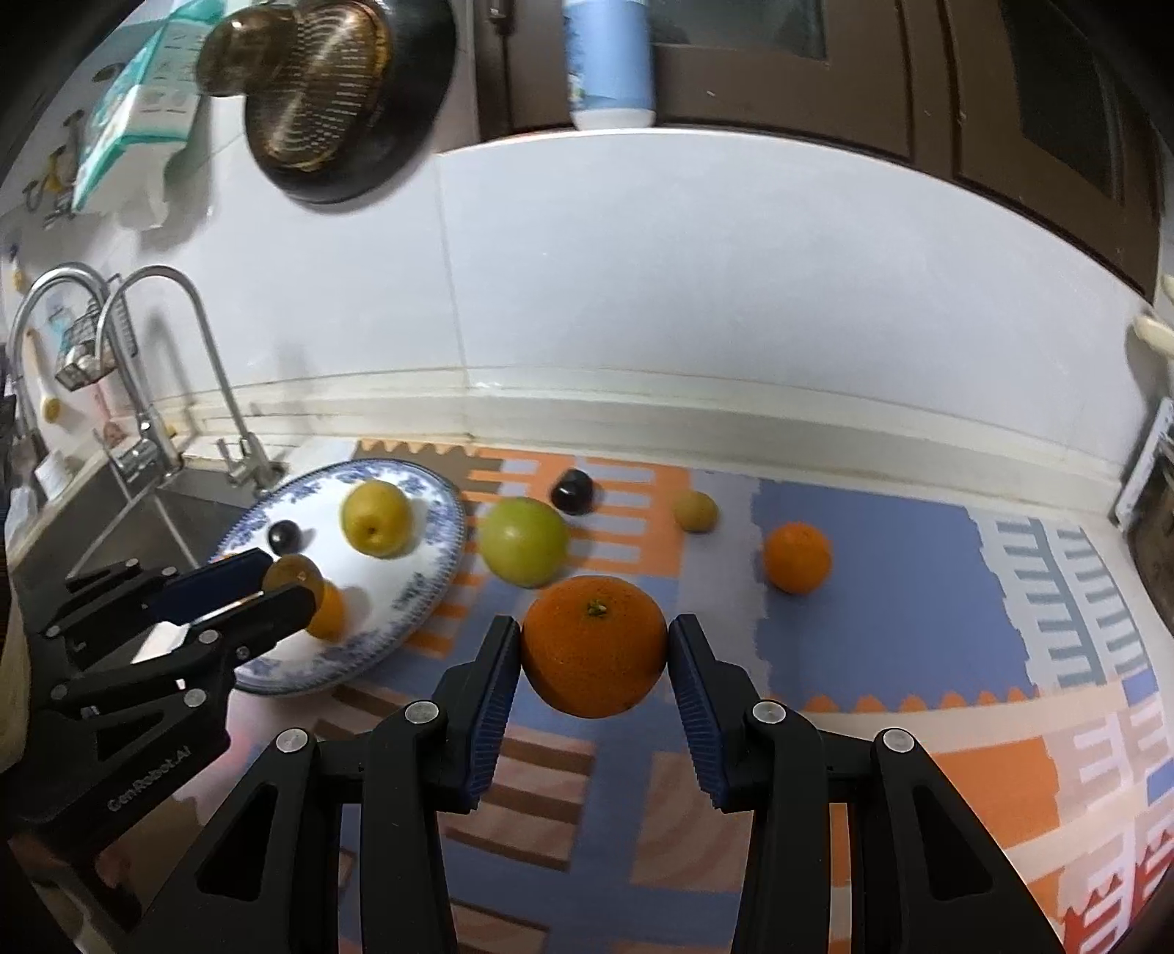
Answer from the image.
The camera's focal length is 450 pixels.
**Sorting objects by depth in ascending order, with depth measured from the camera, which comes last, the green apple or the big orange at (593, 645)?**
The green apple.

**A laser rangefinder at the camera fires one pulse that strikes both the big orange at (593, 645) and the green apple. Does the reflection off the big orange at (593, 645) come back later?**
No.

